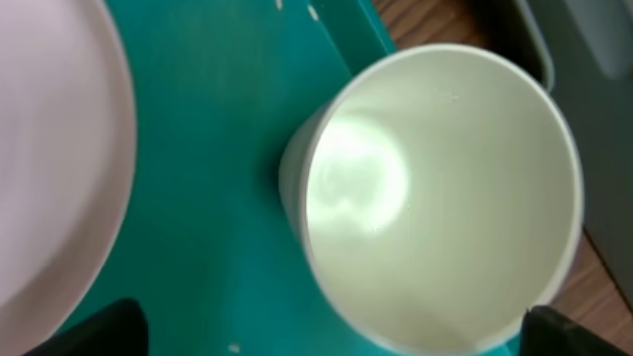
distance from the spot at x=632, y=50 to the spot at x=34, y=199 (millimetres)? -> 209
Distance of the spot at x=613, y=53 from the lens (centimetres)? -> 15.4
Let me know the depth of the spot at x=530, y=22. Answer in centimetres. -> 17.3
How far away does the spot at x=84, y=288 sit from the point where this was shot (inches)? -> 6.3
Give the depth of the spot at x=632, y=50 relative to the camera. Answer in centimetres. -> 14.9
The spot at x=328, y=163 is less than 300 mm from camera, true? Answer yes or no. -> Yes.
